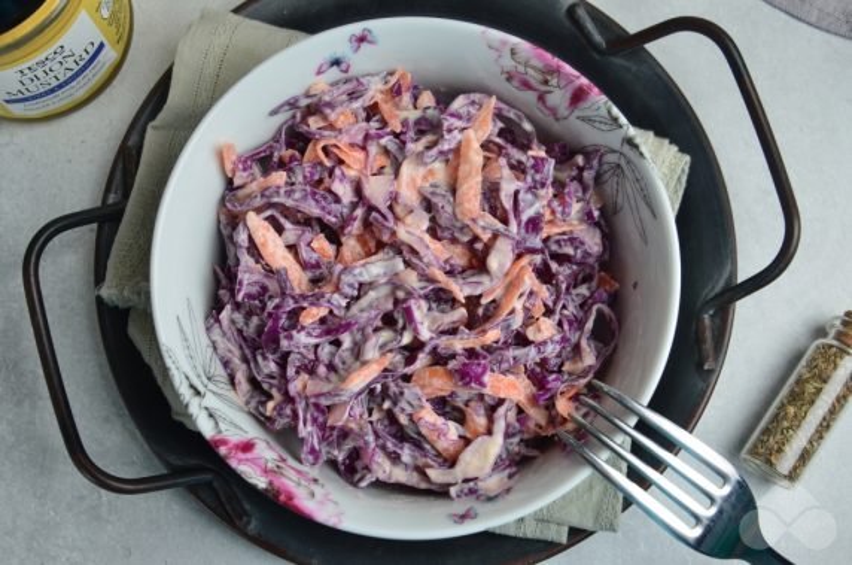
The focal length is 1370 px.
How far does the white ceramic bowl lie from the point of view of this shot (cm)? 49.2 cm
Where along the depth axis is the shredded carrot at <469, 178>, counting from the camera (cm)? 46.7 cm
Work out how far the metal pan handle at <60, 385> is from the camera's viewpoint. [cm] 47.3 cm
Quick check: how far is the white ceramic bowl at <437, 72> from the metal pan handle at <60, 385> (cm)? 17.2 cm
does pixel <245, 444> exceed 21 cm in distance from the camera yep
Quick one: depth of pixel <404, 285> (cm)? 46.5 cm
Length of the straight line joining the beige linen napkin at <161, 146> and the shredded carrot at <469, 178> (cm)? 12.0 cm
